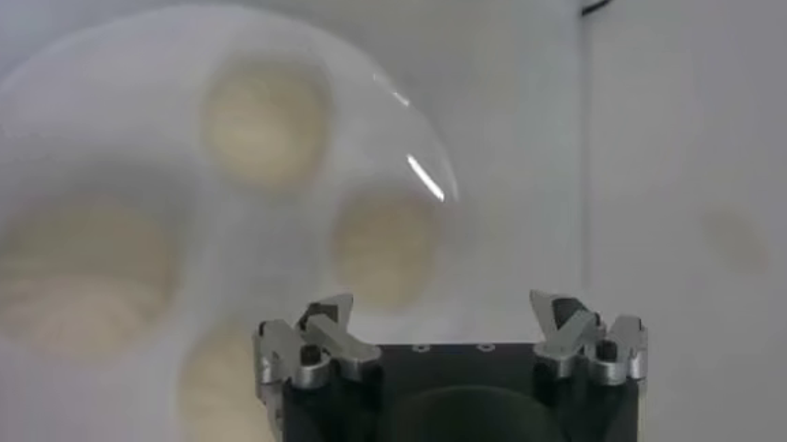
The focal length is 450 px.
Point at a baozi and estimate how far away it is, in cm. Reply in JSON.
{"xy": [386, 243], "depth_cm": 34.6}
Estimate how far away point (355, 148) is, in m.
0.334
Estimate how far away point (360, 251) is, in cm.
33.5
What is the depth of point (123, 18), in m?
0.251
